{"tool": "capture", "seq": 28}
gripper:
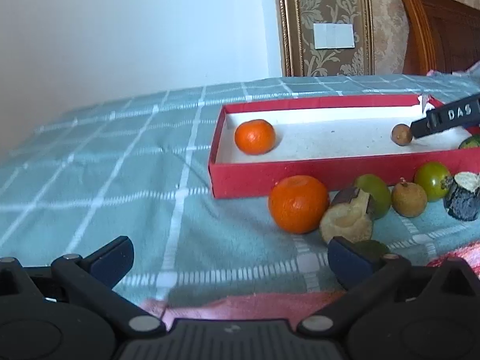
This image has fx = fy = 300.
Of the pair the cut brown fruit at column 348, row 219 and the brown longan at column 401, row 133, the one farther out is the brown longan.
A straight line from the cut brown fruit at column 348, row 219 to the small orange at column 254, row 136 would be 6 in long.
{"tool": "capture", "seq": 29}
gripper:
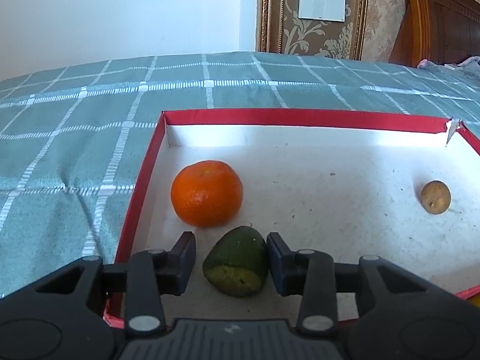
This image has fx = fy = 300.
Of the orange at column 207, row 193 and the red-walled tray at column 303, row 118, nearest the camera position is the orange.
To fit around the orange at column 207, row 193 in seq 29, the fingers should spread 2 in.
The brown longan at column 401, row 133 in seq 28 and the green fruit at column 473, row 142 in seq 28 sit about 4 in from each other.
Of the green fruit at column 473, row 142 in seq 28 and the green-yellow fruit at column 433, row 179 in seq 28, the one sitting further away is the green fruit.
